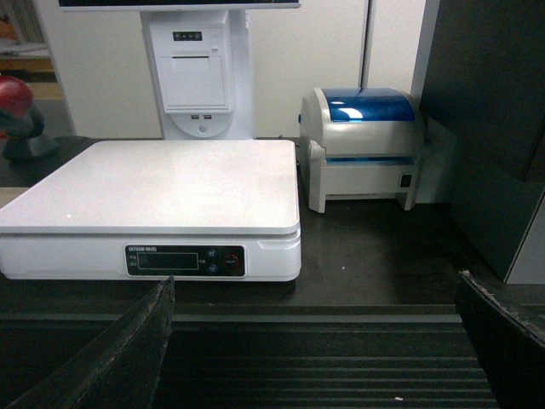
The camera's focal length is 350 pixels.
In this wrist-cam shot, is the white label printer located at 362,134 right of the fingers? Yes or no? Yes.
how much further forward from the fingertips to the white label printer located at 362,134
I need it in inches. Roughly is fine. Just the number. 16
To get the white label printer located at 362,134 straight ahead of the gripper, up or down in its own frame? down
